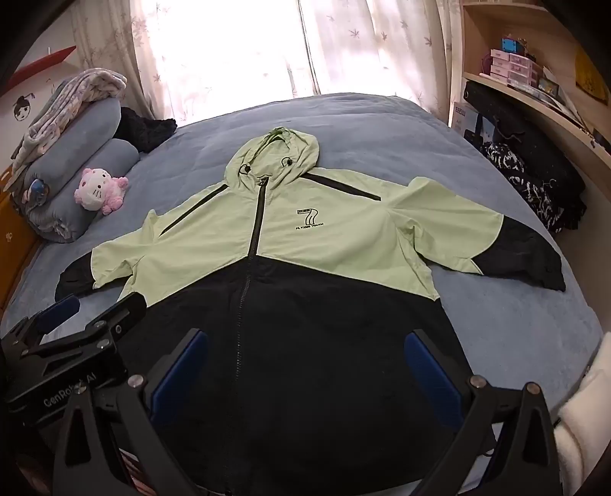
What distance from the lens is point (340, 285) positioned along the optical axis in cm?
29.5

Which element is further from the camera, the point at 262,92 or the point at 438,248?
the point at 262,92

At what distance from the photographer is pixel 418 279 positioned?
28.5cm

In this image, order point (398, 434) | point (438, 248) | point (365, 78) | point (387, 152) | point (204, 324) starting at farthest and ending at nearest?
point (365, 78) → point (387, 152) → point (438, 248) → point (204, 324) → point (398, 434)

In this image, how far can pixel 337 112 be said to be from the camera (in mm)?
770

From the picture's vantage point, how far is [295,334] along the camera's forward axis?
0.837 ft

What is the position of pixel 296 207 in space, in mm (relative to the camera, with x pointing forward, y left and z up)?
(428, 19, 102)

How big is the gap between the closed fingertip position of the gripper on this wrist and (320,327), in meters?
0.136

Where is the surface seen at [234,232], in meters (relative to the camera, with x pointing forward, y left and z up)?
(0.400, 0.128, 0.053)

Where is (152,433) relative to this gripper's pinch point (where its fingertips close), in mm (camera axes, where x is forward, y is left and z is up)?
(-88, 44, -12)

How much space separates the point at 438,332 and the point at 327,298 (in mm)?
143

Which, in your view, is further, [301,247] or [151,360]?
[301,247]

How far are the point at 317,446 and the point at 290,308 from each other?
0.162 m

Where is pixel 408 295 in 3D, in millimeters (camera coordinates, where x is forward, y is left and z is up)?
(273, -128, -41)

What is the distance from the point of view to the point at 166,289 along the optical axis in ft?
1.079

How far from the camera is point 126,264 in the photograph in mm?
348

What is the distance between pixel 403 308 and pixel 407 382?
9.0cm

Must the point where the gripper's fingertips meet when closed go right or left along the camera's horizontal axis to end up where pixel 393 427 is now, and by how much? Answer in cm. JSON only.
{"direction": "right", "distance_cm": 8.3}

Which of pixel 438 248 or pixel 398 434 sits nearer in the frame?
pixel 398 434

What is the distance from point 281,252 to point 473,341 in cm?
29.9

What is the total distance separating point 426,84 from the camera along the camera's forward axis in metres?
0.809

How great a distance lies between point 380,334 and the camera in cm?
24.5

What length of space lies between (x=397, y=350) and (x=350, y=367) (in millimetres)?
56

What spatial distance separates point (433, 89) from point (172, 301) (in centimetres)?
136.2

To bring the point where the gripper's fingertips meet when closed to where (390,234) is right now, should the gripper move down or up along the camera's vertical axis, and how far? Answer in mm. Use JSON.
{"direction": "up", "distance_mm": 78}

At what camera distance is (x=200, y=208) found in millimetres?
462

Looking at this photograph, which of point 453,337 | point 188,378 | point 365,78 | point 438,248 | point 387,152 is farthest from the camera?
point 365,78
